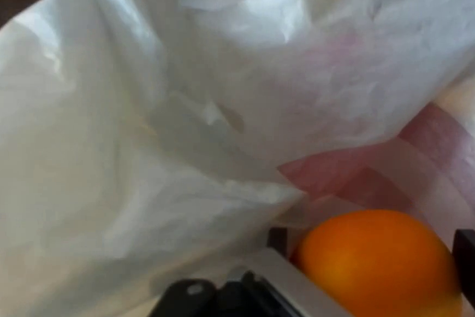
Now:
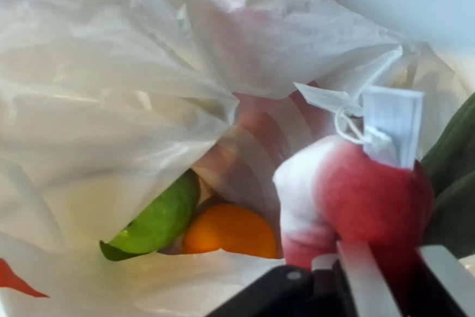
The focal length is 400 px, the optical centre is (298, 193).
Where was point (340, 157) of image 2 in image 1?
moved
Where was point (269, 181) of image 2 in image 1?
hidden
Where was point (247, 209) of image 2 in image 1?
hidden
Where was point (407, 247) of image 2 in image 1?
on the gripper
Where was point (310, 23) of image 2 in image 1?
[416, 12]
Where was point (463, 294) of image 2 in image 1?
on the gripper
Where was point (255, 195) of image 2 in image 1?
hidden
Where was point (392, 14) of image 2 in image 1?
out of view
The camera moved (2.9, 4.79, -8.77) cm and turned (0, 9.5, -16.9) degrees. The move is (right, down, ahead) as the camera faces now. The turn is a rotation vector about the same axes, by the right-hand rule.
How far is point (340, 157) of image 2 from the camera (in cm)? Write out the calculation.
Match in image 1: it moved, so can't triangulate
Depth ≈ 13.7 cm
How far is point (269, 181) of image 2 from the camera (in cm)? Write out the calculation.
Match in image 1: hidden, so can't triangulate
Depth ≈ 33.1 cm
